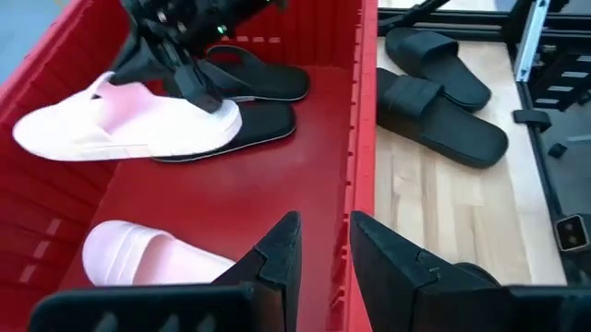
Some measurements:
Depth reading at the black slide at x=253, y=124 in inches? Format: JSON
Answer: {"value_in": 20.1}
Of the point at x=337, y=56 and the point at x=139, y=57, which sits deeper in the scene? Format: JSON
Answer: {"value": "point at x=337, y=56"}
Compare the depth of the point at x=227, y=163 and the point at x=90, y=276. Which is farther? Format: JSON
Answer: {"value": "point at x=227, y=163"}
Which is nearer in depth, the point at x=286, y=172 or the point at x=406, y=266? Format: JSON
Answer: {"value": "point at x=406, y=266"}
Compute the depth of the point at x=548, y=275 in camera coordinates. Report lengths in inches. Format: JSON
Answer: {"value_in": 15.9}
